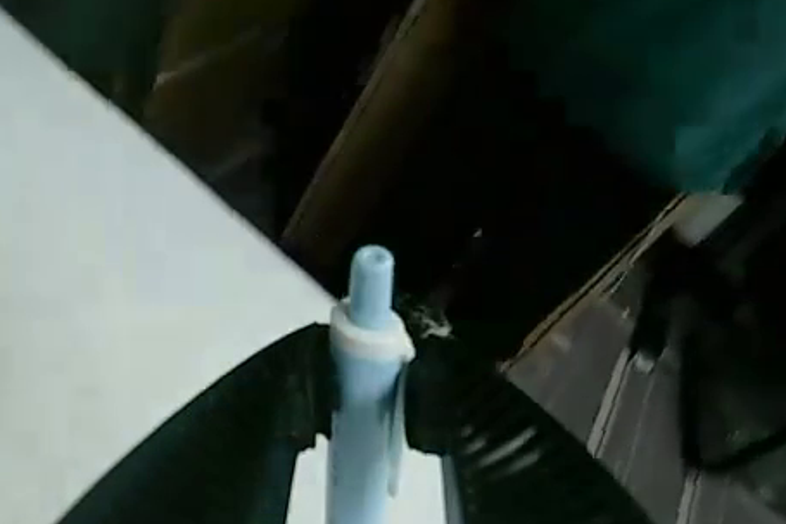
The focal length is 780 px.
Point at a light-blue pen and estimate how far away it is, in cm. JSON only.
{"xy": [361, 462], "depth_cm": 13.9}
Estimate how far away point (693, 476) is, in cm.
175.6
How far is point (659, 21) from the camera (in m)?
0.85
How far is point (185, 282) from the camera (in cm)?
49.4
